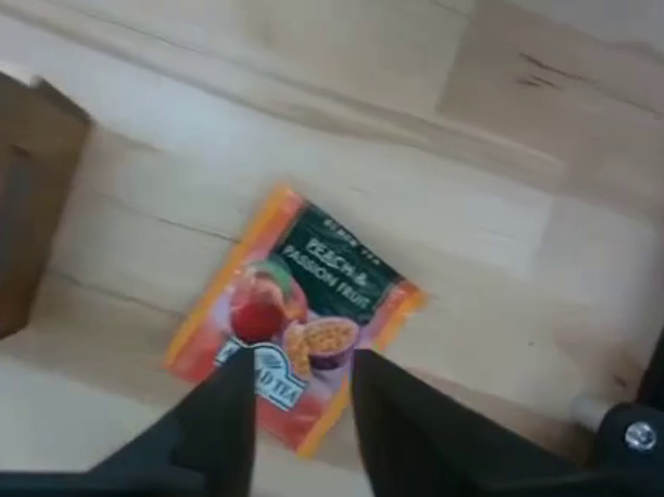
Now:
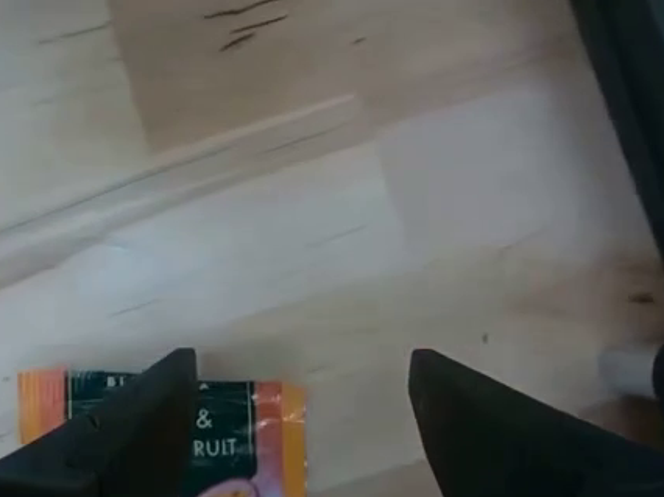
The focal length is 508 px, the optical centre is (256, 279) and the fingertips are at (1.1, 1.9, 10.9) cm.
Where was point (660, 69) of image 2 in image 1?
out of view
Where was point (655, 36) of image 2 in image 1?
out of view
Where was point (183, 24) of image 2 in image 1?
[507, 49]
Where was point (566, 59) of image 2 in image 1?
out of view
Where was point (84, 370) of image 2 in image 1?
[319, 207]
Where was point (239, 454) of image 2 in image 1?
[364, 310]
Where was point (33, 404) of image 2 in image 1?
[276, 206]
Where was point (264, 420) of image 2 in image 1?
[389, 303]
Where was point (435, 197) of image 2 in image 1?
[561, 252]
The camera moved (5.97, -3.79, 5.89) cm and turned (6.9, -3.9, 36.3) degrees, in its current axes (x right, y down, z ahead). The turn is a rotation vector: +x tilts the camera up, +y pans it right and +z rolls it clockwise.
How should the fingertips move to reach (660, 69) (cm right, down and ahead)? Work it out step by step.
In image 1: out of view, so can't triangulate
Estimated depth ≈ 11.1 cm
Right of the camera = (x - centre x) · depth / focal length = (660 - 256) · 11.1 / 508 = 8.8 cm
Down from the camera = (y - centre y) · depth / focal length = (69 - 279) · 11.1 / 508 = -4.6 cm
Offset = (right, down, depth) - fingertips = (8.8, -4.6, 11.1) - (1.1, 1.9, 10.9) = (7.7, -6.5, 0.2) cm
Between the fingers? no
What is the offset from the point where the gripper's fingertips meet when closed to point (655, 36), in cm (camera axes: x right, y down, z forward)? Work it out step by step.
In image 1: out of view, so can't triangulate
Estimated depth ≈ 11.0 cm
Right of the camera ≈ 8.8 cm
Down from the camera ≈ -5.3 cm
Offset = (right, down, depth) - fingertips = (8.8, -5.3, 11.0) - (1.1, 1.9, 10.9) = (7.7, -7.2, 0.1) cm
Between the fingers? no
